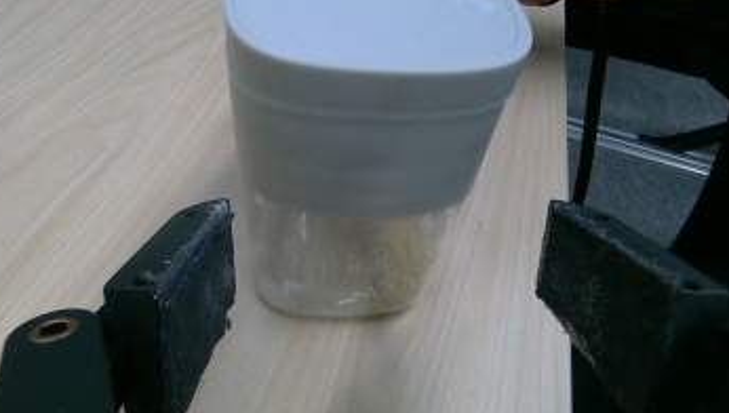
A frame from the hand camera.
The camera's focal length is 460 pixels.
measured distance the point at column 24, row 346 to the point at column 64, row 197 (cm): 16.9
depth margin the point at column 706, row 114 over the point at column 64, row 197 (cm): 123.4
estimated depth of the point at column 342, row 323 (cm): 17.9
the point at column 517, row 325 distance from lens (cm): 18.7
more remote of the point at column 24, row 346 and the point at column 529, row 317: point at column 529, row 317
